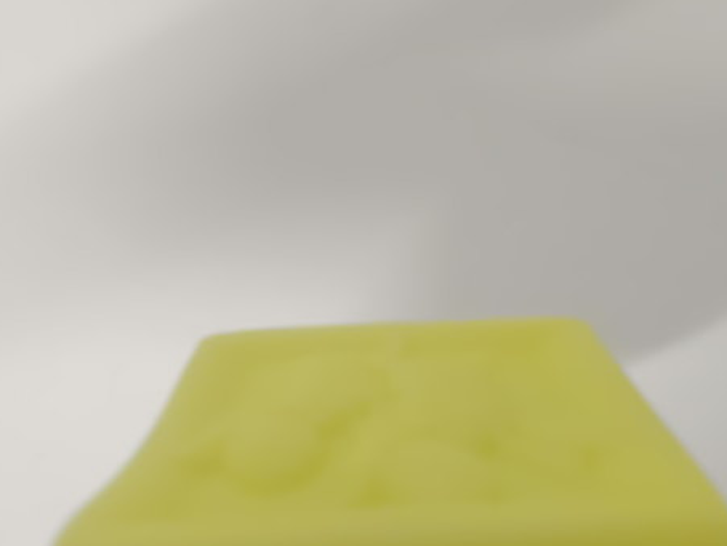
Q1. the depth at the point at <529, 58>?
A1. 168 mm from the camera.

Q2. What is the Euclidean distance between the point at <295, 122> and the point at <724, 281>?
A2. 99 mm

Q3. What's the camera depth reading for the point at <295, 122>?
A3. Maybe 174 mm.

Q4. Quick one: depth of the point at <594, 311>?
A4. Depth: 179 mm.

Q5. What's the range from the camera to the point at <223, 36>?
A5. 171 mm.

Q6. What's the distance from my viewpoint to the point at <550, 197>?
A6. It's 174 mm away.

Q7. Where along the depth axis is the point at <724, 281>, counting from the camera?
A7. It's about 175 mm away.

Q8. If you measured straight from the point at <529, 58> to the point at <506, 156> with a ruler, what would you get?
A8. Straight line: 20 mm.

